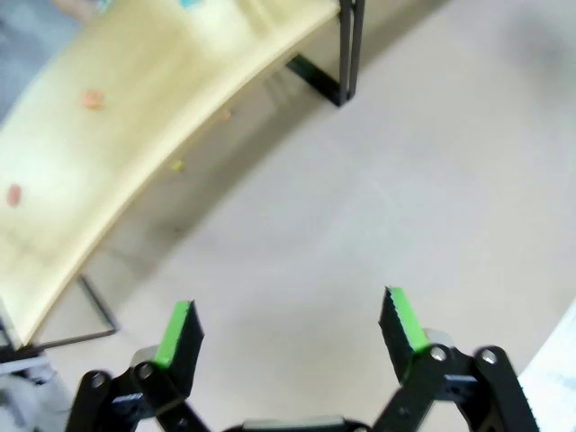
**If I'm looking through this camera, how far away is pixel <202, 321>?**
33.7 centimeters

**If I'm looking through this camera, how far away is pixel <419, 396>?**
7.6 centimeters

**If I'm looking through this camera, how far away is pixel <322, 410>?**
31.7 centimeters

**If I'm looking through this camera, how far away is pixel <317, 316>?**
33.0 centimeters

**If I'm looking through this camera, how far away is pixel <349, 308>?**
32.9 centimeters

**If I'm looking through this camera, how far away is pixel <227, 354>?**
33.1 centimeters

